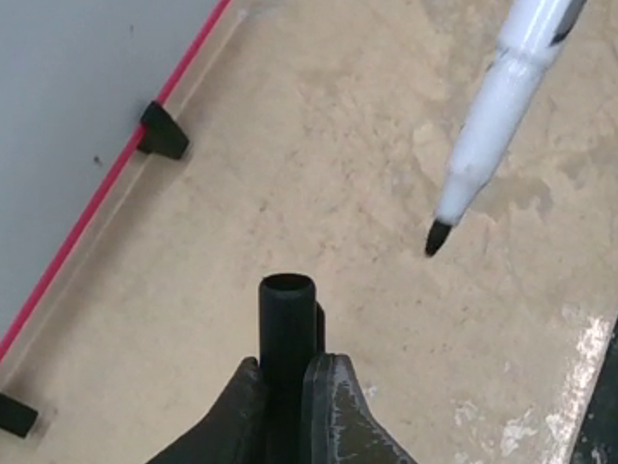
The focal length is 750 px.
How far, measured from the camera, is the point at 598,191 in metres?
0.390

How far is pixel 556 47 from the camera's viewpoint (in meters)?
0.112

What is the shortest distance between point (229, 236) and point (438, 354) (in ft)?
0.383

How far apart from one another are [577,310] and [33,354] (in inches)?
10.23

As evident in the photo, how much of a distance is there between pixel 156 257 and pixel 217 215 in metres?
0.036

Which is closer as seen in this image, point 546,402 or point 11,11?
point 11,11

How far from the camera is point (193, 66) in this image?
406 mm

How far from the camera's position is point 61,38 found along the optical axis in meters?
0.305

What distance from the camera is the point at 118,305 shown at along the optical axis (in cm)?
35.2

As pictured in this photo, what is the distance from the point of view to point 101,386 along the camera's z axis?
0.336 metres

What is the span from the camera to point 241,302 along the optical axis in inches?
14.01

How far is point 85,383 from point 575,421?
22.7 cm

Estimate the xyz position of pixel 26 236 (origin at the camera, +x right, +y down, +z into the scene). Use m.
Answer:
(-0.118, 0.002, 0.315)

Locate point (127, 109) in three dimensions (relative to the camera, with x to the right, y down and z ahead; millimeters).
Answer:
(-84, -56, 350)

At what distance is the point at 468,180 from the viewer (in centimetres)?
12.2

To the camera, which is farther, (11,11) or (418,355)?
(418,355)

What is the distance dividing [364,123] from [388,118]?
1.4 cm

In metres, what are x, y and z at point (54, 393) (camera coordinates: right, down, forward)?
(-0.113, 0.072, 0.334)

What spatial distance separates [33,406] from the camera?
1.089 ft

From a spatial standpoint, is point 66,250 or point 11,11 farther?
point 66,250

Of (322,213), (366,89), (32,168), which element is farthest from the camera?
(366,89)

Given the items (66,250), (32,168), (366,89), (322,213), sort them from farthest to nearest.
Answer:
1. (366,89)
2. (322,213)
3. (66,250)
4. (32,168)
